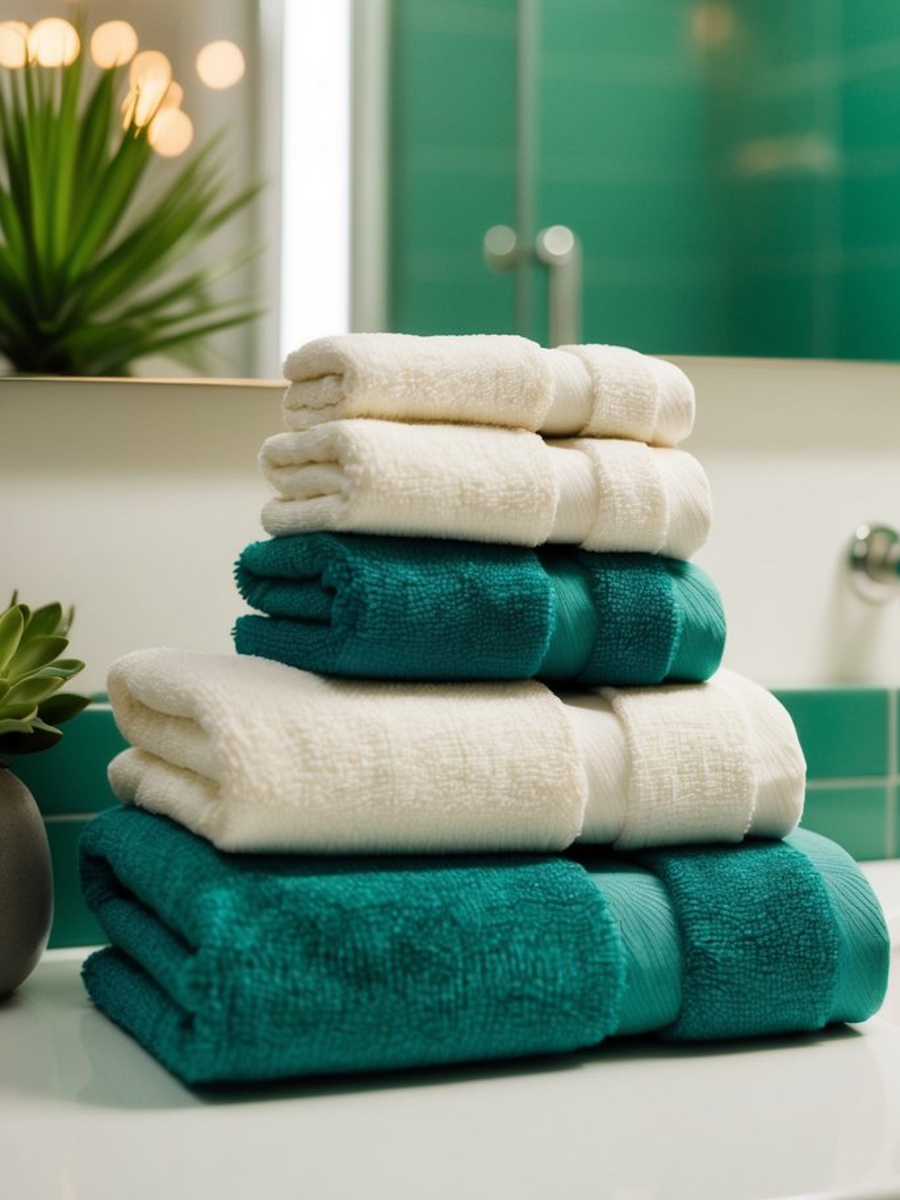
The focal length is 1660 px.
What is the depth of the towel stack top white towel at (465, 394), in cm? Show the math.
Edge pixels: (284, 376), (693, 397)
Physical size ≈ 19.6 cm
Size in the image = √((693 − 284)² + (397 − 376)²) = 410 px
Depth = focal length × physical size ÷ size in the image = 1660 × 19.6 ÷ 410 = 79.4 cm
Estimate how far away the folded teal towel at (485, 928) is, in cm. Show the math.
Edge pixels: (85, 963), (885, 993)
Physical size ≈ 34.7 cm
Size in the image = √((885 − 85)² + (993 − 963)²) = 801 px
Depth = focal length × physical size ÷ size in the image = 1660 × 34.7 ÷ 801 = 71.9 cm
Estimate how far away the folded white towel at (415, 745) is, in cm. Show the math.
Edge pixels: (112, 762), (804, 758)
Physical size ≈ 30.9 cm
Size in the image = √((804 − 112)² + (762 − 758)²) = 692 px
Depth = focal length × physical size ÷ size in the image = 1660 × 30.9 ÷ 692 = 74.1 cm
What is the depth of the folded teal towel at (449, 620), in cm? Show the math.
Edge pixels: (241, 598), (724, 626)
Physical size ≈ 22.2 cm
Size in the image = √((724 − 241)² + (626 − 598)²) = 484 px
Depth = focal length × physical size ÷ size in the image = 1660 × 22.2 ÷ 484 = 76.1 cm
